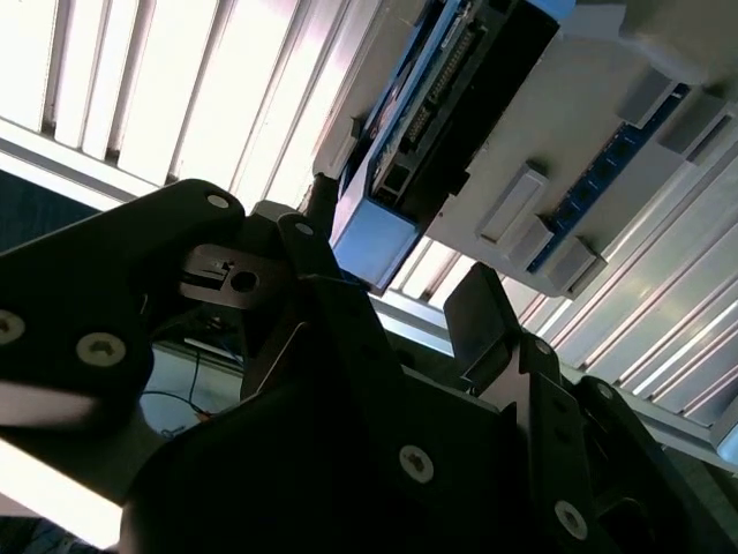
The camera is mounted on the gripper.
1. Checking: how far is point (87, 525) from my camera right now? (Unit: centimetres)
6.1 cm
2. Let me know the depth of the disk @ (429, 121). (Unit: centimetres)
13.5 cm
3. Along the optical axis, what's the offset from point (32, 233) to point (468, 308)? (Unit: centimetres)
-109.8 cm
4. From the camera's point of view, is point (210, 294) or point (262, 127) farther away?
Point (262, 127)
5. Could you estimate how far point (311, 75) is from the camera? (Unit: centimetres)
27.0 cm
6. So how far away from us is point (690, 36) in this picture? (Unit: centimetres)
12.8 cm
